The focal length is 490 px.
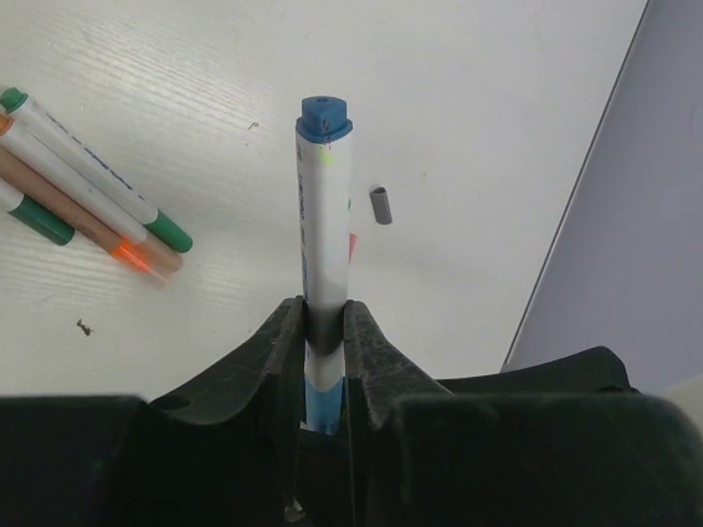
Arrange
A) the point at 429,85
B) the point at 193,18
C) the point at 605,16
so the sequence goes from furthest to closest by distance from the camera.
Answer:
the point at 605,16, the point at 429,85, the point at 193,18

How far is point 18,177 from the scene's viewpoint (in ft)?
0.751

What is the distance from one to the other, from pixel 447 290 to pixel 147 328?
0.308m

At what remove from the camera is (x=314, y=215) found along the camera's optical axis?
11.6 centimetres

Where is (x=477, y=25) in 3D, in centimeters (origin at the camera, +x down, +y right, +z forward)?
(-20.5, 10.9, 41.5)

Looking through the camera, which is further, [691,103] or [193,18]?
[691,103]

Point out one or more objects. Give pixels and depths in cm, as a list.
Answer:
- white pen barrel (324, 214): 11.6 cm

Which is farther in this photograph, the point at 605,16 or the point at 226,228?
the point at 605,16

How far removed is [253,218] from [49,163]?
129mm

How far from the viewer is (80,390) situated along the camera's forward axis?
0.290m

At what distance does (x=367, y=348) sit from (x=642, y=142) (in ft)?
2.230

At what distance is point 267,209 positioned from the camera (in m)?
0.336

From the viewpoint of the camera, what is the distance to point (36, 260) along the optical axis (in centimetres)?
25.2

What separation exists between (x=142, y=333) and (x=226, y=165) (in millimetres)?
119

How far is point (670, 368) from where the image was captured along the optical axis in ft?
1.902

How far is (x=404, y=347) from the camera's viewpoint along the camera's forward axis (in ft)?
1.611

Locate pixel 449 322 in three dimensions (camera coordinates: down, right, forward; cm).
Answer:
(6.4, 10.6, 53.1)

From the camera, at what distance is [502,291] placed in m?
0.587
